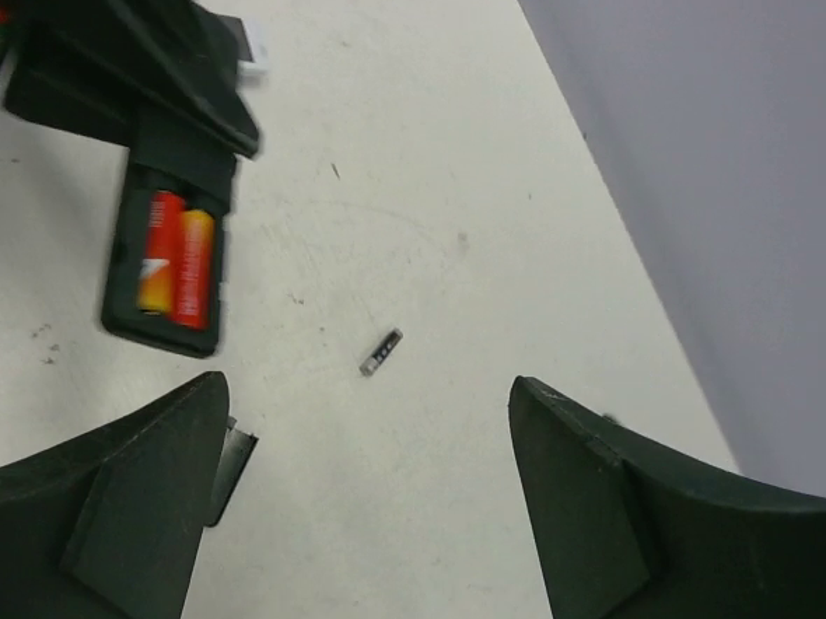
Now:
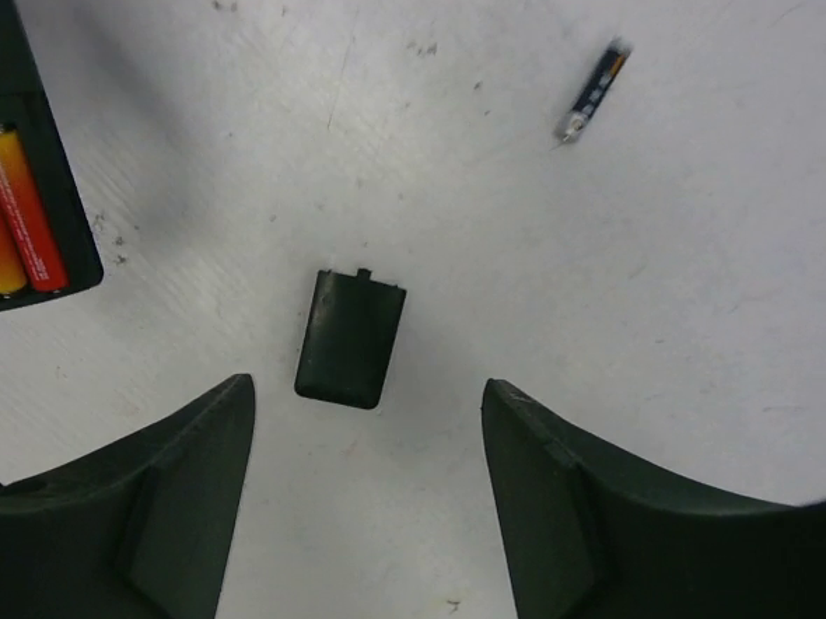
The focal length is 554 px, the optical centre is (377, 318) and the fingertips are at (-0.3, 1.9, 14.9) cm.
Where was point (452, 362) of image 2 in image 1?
[275, 504]
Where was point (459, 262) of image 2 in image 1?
[293, 431]
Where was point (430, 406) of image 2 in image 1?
[252, 540]
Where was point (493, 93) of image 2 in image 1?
[329, 335]
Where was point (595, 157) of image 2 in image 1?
[380, 389]
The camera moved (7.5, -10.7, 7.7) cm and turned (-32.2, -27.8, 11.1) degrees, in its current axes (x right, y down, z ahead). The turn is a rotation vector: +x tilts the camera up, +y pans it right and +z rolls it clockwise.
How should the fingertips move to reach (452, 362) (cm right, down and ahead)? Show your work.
In image 1: (275, 504)
Lens distortion: small
Corrected for the turn = (275, 504) rotated by (32.2, 27.8, -11.1) degrees = (562, 168)
Parallax in y = 168 − 362 = -194 px
Pixels from centre = 168 − 318 = -150 px
Depth = (focal length × move down − pixels from centre × move ahead) / parallax = (554 × (-10.7) − (-150) × 7.7) / (-194) = (-5927.8 − (-1155)) / (-194) = -4772.8 / (-194) = 24.6 cm
Right of the camera = (x − centre x) × depth / focal length = (452 − 377) × 24.6 / 554 = 3.3 cm
Down from the camera = (y − centre y) × depth / focal length = (362 − 318) × 24.6 / 554 = 2.0 cm
Offset = (right, down, depth) − fingertips = (3.3, 2.0, 24.6) − (-0.3, 1.9, 14.9) = (3.6, 0.1, 9.7) cm
Would the fingertips close on that exact spot? no
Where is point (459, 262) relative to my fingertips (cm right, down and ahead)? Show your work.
In image 1: (293, 431)
Lens distortion: small
Corrected for the turn = (293, 431) rotated by (32.2, 27.8, -11.1) degrees = (571, 88)
Parallax in y = 88 − 262 = -174 px
Pixels from centre = 88 − 318 = -230 px
Depth = (focal length × move down − pixels from centre × move ahead) / parallax = (554 × (-10.7) − (-230) × 7.7) / (-174) = (-5927.8 − (-1771)) / (-174) = -4156.8 / (-174) = 23.9 cm
Right of the camera = (x − centre x) × depth / focal length = (459 − 377) × 23.9 / 554 = 3.5 cm
Down from the camera = (y − centre y) × depth / focal length = (262 − 318) × 23.9 / 554 = -2.4 cm
Offset = (right, down, depth) − fingertips = (3.5, -2.4, 23.9) − (-0.3, 1.9, 14.9) = (3.8, -4.3, 9.0) cm
Would the fingertips close on that exact spot? no
